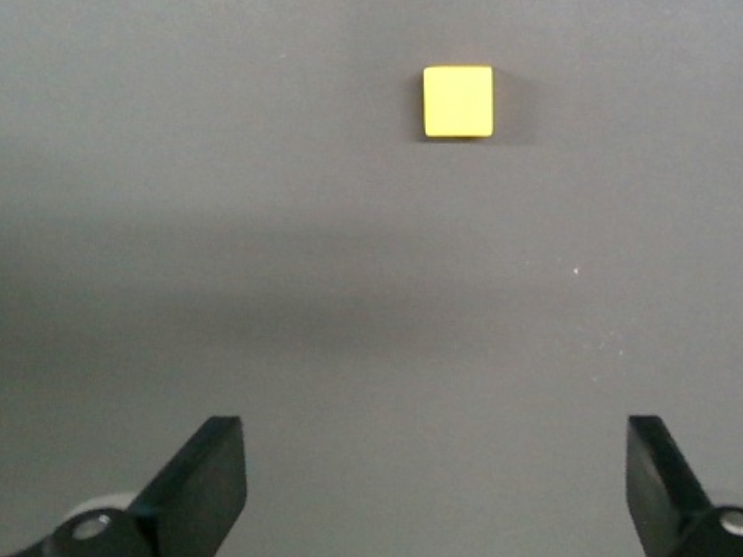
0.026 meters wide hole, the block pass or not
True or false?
false
